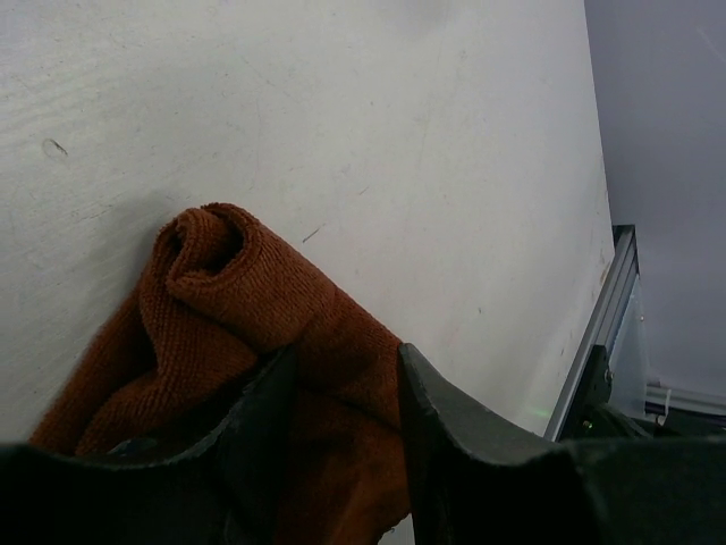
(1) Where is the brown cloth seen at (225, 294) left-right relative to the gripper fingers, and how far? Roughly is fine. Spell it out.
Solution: twenty-seven millimetres left
